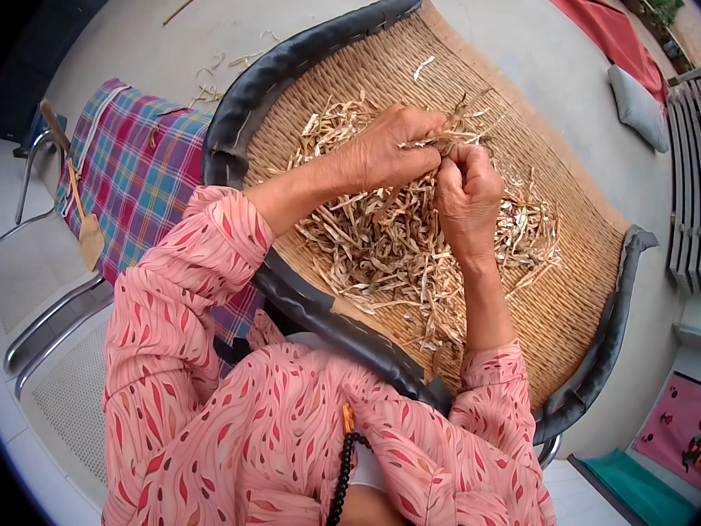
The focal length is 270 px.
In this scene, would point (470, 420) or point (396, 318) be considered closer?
point (470, 420)

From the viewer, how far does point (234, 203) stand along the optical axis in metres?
0.188

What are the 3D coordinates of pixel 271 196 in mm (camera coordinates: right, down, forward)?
(-60, -50, 194)

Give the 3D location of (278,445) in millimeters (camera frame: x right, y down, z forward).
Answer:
(-58, 140, 169)

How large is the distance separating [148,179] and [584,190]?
918 millimetres

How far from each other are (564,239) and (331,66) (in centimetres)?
49.3

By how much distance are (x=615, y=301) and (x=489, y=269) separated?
1.130 feet

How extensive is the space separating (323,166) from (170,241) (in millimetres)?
136

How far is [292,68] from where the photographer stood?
0.258 metres

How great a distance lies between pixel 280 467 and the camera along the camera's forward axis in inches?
5.76

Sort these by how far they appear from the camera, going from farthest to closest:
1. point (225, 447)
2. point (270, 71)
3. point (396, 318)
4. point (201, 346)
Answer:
1. point (396, 318)
2. point (270, 71)
3. point (201, 346)
4. point (225, 447)

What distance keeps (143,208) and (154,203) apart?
3.8 cm

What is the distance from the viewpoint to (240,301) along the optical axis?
20.29 inches

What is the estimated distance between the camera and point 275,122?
0.308m

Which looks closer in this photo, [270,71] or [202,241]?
[202,241]

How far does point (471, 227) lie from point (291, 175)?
6.19 inches

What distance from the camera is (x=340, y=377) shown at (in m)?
0.258

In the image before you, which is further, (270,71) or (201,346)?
(270,71)

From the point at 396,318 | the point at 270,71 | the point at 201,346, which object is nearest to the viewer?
the point at 201,346

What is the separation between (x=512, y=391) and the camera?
24.6 cm

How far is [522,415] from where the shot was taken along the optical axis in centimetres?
22.1

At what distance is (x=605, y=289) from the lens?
1.068 ft

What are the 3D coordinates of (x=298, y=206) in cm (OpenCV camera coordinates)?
(-4.0, -4.3, 20.3)
